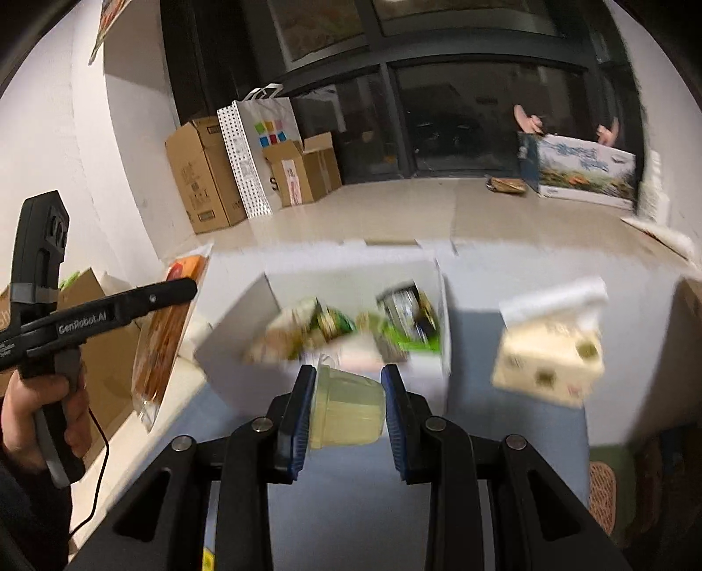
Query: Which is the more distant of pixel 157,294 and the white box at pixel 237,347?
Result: The white box at pixel 237,347 is the more distant one.
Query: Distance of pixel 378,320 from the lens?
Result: Roughly 40.8 cm.
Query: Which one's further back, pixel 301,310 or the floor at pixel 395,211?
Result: The floor at pixel 395,211 is deeper.
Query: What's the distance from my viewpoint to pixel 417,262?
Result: 36.9 cm or so.
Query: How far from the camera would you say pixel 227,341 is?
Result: It's roughly 34.8 cm from the lens.
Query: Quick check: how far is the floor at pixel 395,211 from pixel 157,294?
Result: Just about 48.6 cm.
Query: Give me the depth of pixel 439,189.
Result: Looks like 63.8 cm.
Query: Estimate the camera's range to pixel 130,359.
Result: It's 69.6 cm away.
